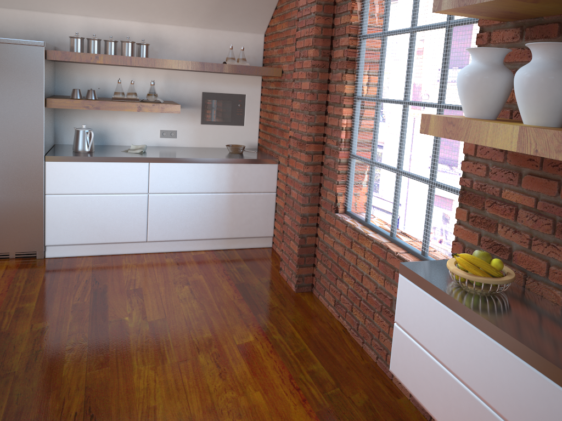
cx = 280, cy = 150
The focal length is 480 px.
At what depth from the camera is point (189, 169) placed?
4.27 metres

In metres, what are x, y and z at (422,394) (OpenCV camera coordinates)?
(0.53, 0.92, 1.81)

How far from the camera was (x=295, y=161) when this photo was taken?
147 inches

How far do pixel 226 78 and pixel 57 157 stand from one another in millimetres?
1828

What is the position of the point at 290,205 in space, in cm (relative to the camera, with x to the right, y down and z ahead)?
(7, 44, 382)

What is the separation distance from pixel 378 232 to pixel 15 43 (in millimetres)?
3034

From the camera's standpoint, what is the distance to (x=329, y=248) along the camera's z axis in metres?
3.44

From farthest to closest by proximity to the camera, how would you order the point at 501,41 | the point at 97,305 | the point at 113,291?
1. the point at 113,291
2. the point at 97,305
3. the point at 501,41

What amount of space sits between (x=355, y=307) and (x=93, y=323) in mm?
1652

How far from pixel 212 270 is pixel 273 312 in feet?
2.78

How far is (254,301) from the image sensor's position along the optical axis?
348 centimetres

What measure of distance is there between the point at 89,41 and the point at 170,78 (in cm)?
90

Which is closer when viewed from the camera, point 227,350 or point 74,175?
point 227,350

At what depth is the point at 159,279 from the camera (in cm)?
375

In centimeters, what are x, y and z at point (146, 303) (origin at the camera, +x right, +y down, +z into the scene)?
(-93, 106, 333)

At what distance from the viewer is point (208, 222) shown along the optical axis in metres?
4.40

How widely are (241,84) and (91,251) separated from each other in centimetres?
216

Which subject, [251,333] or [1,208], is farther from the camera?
[1,208]

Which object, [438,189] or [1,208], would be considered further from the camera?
[438,189]

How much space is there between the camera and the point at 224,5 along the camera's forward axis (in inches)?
180

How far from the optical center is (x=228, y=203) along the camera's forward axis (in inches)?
175

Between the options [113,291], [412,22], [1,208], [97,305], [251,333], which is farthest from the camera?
[1,208]

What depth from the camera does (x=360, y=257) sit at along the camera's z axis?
3.01 metres
